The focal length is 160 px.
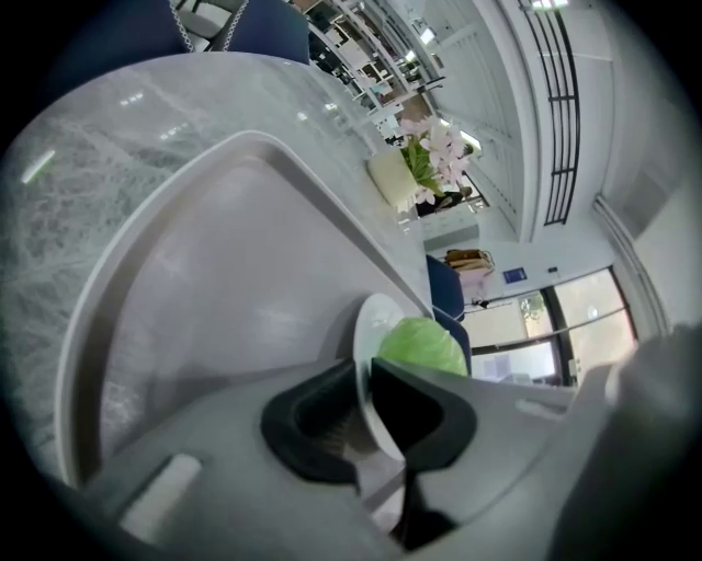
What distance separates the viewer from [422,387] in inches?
2.60

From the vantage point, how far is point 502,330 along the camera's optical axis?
102.98 inches

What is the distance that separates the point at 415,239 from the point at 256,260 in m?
0.502

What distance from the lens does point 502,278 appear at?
9.177 feet

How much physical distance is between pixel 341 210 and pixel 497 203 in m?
5.132

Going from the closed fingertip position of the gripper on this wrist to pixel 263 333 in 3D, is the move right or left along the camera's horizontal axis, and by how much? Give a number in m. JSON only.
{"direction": "left", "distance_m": 0.059}

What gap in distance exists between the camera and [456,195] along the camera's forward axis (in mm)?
2509

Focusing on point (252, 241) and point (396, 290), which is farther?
point (396, 290)

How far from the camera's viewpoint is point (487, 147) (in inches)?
97.95

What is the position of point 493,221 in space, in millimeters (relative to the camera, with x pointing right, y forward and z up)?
(3305, 3287, 1391)

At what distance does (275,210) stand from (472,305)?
11.681 feet

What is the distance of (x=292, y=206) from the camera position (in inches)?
4.43

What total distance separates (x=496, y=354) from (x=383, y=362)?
3973 millimetres

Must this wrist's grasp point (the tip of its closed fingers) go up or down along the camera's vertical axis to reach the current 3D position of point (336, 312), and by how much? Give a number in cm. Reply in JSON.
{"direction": "up", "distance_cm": 2.6}

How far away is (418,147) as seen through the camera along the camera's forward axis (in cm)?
24.8

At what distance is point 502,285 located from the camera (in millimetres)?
2762

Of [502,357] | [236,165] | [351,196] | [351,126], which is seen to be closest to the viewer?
[236,165]

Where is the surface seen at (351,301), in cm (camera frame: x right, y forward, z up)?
(-0.6, 14.8, -2.1)

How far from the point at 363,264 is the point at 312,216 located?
0.075 m

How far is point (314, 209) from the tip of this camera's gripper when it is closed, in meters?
0.122

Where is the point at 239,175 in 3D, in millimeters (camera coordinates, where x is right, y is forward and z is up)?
(-74, 80, 64)

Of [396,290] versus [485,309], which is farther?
[485,309]

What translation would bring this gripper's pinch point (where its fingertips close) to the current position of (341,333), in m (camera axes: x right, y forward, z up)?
(-0.021, 0.019, 0.009)

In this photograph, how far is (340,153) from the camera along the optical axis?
23.3 centimetres

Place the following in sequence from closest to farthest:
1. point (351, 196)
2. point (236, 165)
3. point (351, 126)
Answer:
point (236, 165)
point (351, 196)
point (351, 126)

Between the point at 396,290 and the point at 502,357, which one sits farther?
the point at 502,357

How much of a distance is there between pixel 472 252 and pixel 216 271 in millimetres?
3769
